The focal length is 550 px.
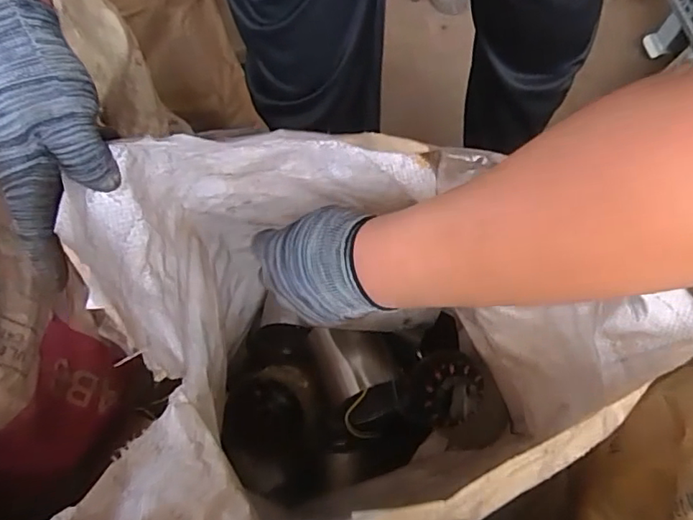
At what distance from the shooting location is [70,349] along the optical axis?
1.840 feet

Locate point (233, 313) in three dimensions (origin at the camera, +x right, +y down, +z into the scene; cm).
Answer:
(-14.1, 6.8, 68.6)

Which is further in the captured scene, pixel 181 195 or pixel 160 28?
pixel 160 28

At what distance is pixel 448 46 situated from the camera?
1.485 m

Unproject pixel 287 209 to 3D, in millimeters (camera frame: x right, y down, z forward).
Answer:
(-58, -50, 548)

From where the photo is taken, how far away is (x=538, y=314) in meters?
0.493

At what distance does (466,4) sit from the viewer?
4.898 feet

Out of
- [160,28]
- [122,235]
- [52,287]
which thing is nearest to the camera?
[52,287]

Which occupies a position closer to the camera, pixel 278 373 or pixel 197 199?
pixel 197 199

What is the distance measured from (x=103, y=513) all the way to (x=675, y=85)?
16.37 inches

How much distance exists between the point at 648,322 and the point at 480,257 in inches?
7.73

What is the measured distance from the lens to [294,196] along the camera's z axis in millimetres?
523

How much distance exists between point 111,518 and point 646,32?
152.1cm

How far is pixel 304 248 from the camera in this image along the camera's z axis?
16.04 inches

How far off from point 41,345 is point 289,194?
10.92 inches

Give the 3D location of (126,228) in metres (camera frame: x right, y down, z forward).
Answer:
(-0.163, -0.023, 0.409)

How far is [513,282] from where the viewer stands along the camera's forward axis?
266mm

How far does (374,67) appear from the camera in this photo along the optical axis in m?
0.707

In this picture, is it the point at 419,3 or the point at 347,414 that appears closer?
the point at 347,414

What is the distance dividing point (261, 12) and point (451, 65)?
98.9 cm

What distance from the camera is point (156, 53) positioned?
859 millimetres

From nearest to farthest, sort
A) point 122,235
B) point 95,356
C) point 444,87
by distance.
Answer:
point 122,235 → point 95,356 → point 444,87

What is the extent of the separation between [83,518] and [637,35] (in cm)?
153.6
